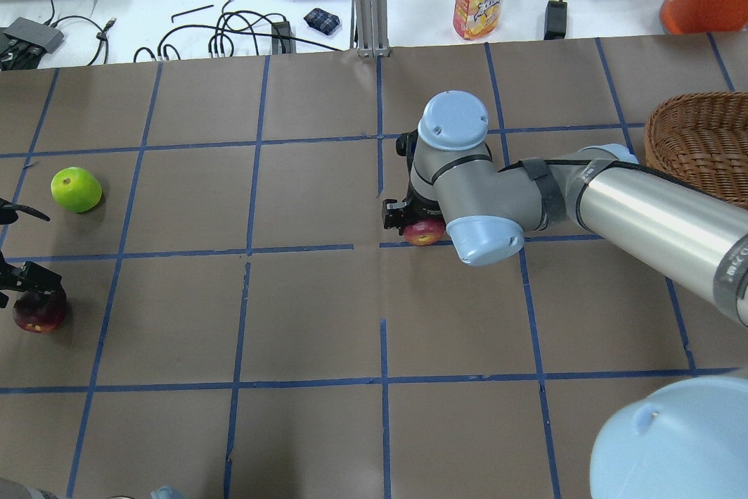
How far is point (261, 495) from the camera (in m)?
0.723
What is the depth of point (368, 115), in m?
1.003
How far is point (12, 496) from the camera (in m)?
0.372
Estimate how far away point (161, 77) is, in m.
1.088
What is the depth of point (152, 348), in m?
0.829
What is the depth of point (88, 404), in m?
0.798
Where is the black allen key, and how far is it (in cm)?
(204, 8), 128.5 cm
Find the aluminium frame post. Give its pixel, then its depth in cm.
(372, 15), 97.6 cm
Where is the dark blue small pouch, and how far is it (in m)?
(325, 22), 1.206 m
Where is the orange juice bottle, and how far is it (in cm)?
(472, 19), 116.3 cm
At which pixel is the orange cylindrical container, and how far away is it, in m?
(678, 16), 1.105 m
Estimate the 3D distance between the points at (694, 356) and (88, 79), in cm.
130.4
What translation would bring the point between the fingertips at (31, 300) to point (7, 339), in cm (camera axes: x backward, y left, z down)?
-2.7, 6.0, 7.0
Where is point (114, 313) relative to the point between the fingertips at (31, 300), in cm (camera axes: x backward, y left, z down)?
-3.8, -12.1, 2.6
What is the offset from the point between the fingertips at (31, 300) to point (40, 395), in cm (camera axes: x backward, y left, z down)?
1.9, -2.8, 15.4
